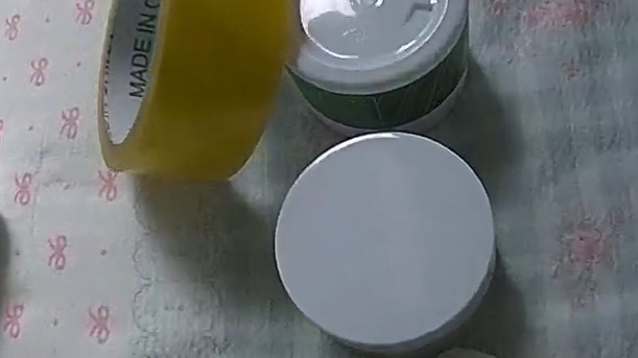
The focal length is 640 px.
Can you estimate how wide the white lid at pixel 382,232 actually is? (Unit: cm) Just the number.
6.8
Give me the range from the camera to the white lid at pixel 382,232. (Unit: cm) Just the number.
19.6
